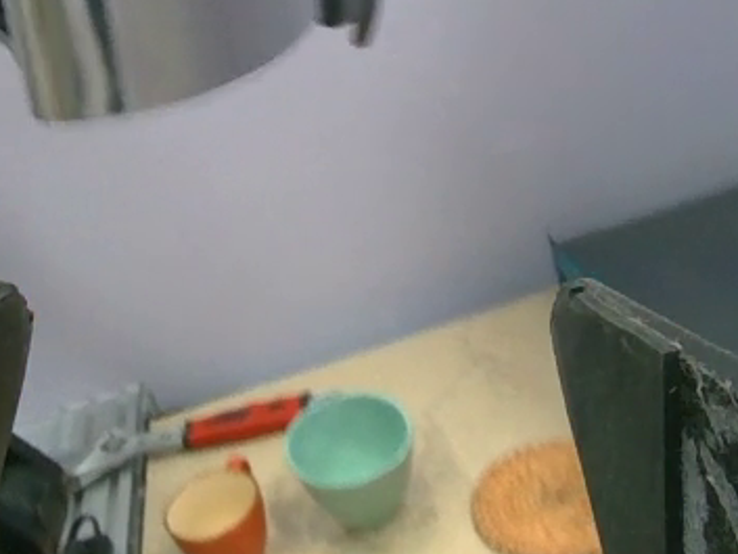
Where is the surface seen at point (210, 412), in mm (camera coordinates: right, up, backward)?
(-143, -120, -810)

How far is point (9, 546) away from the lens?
49.1 cm

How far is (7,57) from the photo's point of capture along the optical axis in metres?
0.691

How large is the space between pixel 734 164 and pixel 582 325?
0.773 meters

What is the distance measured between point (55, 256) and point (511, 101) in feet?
1.362

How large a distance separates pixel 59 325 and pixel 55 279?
4.5cm

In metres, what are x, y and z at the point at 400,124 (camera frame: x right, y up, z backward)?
(0.025, 0.131, -0.773)

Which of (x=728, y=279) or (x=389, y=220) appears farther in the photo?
(x=389, y=220)

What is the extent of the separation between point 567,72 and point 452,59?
102 mm

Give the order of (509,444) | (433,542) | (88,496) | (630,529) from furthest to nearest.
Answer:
(88,496) > (509,444) > (433,542) > (630,529)

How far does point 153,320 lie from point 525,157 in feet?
1.186

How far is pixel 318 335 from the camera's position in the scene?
846 mm

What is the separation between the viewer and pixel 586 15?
2.495ft

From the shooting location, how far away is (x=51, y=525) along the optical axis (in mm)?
514

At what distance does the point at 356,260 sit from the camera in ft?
2.692

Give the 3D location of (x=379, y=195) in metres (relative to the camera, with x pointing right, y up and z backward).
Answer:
(0.007, 0.072, -0.798)

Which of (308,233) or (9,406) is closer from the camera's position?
(9,406)

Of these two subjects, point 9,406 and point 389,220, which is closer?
point 9,406

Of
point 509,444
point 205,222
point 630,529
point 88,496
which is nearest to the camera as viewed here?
point 630,529

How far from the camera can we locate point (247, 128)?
75.1cm

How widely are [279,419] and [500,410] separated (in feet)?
0.570

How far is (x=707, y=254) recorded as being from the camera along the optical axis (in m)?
0.717

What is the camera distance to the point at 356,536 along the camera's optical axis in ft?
2.029
